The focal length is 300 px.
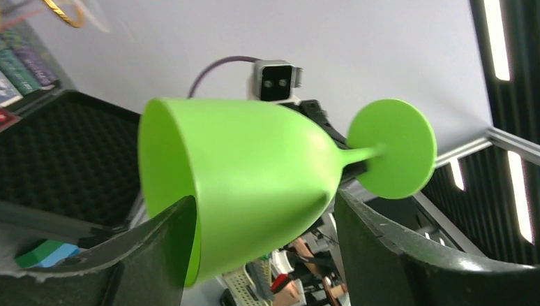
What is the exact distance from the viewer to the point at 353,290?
0.347ft

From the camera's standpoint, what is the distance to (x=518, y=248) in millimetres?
3127

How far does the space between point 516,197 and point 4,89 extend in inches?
144.44

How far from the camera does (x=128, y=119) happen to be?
0.620 metres

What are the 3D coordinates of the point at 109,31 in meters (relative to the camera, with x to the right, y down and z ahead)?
(-0.373, -0.282, 0.702)

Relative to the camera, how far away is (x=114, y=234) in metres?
0.358

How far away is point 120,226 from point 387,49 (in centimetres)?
71.8

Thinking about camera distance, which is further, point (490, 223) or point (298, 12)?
point (490, 223)

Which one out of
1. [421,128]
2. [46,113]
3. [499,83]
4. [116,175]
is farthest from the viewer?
[499,83]

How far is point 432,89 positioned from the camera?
81.0 cm

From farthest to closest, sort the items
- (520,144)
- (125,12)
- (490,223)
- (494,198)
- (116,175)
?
1. (490,223)
2. (494,198)
3. (520,144)
4. (125,12)
5. (116,175)

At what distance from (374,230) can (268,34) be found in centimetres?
71.2

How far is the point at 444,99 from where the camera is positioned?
0.824 metres

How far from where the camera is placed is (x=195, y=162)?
0.385 ft

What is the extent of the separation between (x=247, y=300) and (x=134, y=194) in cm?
71.8

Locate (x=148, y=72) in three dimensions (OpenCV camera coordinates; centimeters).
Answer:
(-29.9, -19.8, 74.2)

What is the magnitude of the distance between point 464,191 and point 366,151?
14.221ft

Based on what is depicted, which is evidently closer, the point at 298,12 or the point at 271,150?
the point at 271,150

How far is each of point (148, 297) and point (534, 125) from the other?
2.885 metres

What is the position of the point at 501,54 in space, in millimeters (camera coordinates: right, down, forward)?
(1734, -738, 2227)

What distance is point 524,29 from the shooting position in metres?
2.001

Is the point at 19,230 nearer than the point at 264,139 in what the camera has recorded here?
No

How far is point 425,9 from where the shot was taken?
0.735m
